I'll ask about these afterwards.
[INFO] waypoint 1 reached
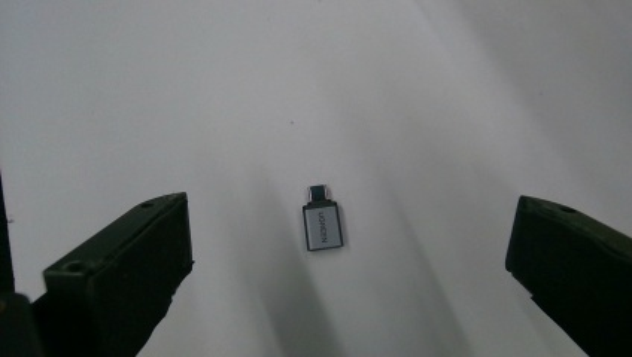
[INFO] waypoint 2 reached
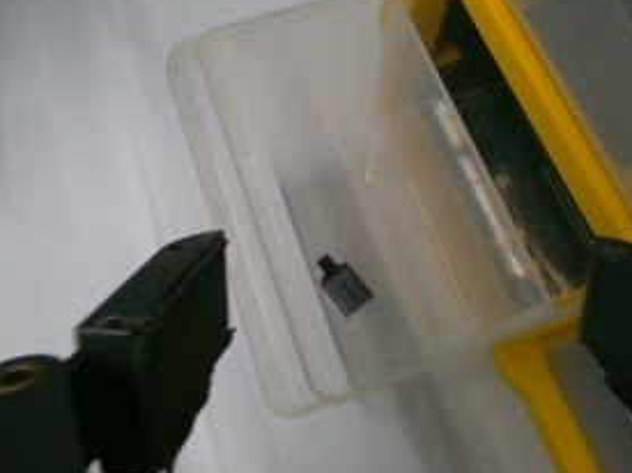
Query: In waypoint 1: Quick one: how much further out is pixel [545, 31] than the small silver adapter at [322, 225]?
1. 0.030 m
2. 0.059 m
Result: 1
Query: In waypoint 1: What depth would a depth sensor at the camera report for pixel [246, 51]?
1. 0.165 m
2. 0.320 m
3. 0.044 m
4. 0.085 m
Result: 1
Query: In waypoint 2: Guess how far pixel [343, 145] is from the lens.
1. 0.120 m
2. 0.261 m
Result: 2
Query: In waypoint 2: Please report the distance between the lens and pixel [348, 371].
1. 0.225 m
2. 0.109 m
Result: 1
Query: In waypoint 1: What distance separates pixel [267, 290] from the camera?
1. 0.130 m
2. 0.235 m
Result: 1
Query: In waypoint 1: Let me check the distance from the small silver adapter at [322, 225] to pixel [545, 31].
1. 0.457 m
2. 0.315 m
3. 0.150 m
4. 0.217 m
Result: 3
